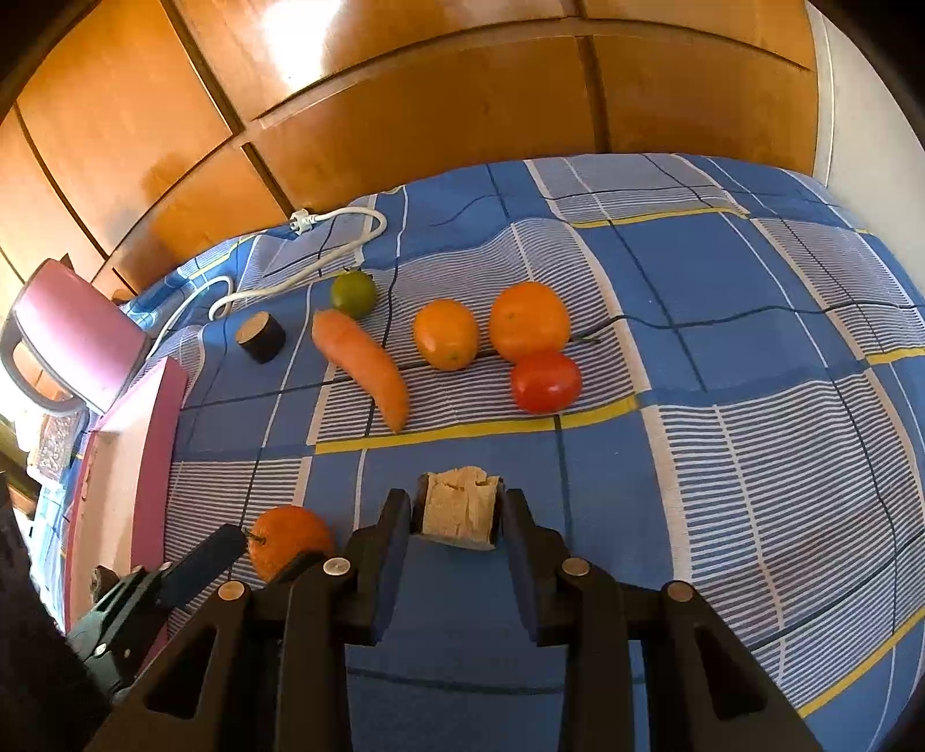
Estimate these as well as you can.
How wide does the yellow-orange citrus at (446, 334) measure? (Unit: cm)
3.4
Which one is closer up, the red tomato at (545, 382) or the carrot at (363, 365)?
red tomato
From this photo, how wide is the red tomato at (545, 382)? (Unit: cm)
3.1
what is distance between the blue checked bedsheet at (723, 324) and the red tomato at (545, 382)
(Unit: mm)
111
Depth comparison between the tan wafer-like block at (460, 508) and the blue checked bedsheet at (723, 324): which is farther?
blue checked bedsheet
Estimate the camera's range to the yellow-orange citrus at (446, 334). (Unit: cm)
16.9
